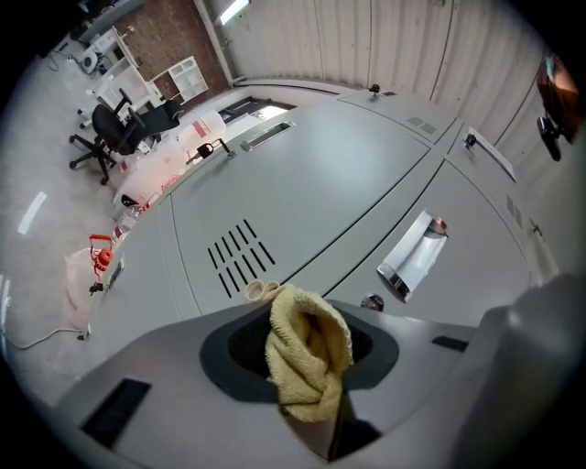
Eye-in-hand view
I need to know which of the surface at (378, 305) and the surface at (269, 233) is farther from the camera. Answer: surface at (269, 233)
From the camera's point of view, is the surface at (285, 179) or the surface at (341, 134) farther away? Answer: surface at (341, 134)
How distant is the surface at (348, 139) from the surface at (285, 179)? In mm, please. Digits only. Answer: 127
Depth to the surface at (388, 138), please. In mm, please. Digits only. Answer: 181
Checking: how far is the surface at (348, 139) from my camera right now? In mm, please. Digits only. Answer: 188
